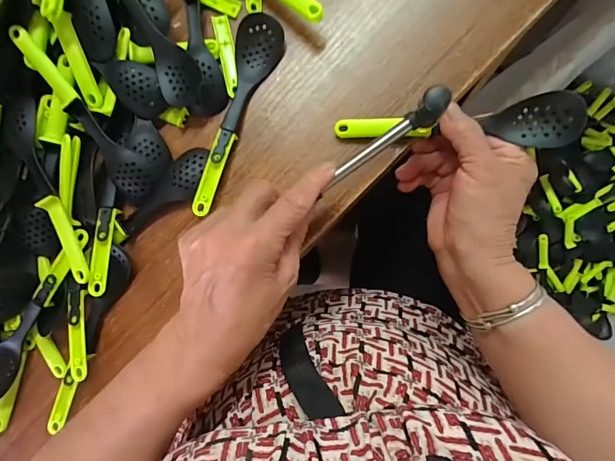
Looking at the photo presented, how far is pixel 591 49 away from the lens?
59.4cm

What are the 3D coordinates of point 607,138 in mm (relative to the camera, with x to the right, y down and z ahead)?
(623, -191, 816)

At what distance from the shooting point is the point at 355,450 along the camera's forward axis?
0.661 feet

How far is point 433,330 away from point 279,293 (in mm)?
217

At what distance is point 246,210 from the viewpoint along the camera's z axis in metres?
0.250

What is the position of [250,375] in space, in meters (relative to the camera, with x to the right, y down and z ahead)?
(-0.049, 0.123, 0.313)

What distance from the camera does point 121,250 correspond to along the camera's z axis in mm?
328

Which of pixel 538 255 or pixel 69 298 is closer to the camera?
pixel 69 298

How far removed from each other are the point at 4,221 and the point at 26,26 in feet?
0.538

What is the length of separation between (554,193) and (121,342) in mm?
807

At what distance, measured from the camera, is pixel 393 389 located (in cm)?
27.3

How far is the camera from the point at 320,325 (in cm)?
35.0

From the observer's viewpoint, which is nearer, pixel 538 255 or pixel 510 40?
pixel 510 40

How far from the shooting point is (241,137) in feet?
1.084

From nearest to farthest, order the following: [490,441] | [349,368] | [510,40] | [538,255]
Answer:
[490,441], [349,368], [510,40], [538,255]

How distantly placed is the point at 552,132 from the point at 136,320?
370 mm

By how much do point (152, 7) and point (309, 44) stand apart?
0.137 metres

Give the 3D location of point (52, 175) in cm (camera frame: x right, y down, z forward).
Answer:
(-22.2, -4.8, 31.8)

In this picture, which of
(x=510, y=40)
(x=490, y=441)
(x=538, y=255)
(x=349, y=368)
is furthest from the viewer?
(x=538, y=255)

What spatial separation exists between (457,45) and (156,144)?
10.49 inches

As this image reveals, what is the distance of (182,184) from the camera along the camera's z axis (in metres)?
0.320

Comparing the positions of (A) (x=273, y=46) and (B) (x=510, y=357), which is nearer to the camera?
(B) (x=510, y=357)

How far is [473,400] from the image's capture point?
298 mm
